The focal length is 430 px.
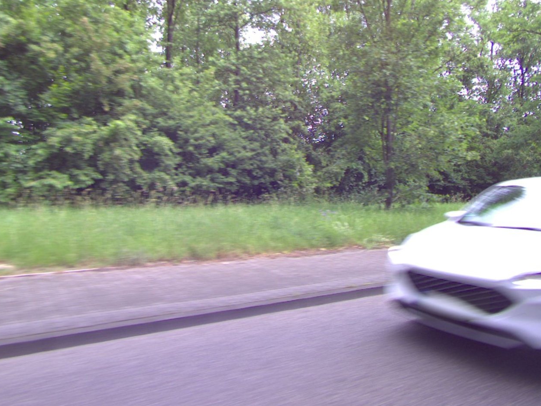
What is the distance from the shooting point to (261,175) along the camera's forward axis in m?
19.5

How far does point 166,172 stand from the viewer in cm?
1501

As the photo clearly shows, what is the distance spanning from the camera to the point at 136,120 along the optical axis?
1468 centimetres

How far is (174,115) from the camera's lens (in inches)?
632

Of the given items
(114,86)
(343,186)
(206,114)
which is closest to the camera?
(114,86)

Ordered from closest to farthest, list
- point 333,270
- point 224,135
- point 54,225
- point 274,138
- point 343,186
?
point 333,270
point 54,225
point 224,135
point 274,138
point 343,186

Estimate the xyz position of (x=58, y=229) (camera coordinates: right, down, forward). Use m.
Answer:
(-4.25, 0.52, 8.20)

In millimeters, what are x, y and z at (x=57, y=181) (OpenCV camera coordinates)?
(-6093, -571, 11650)

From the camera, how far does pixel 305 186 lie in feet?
68.1

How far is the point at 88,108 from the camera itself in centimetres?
1496

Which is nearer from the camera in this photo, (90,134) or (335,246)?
(335,246)

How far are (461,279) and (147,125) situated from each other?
14015mm

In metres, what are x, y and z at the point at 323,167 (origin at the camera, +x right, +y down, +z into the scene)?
(2.67, -1.77, 22.11)

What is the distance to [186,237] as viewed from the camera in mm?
8246

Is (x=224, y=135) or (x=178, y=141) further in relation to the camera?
(x=224, y=135)

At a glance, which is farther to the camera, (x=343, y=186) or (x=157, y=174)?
(x=343, y=186)

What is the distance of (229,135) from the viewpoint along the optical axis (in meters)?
17.7

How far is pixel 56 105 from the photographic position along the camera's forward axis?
1318 centimetres

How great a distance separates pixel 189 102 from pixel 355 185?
11295 millimetres

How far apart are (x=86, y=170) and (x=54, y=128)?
1.55m

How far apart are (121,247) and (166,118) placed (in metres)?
9.87

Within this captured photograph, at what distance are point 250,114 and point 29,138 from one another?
380 inches

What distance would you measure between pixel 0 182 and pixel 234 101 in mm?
12685
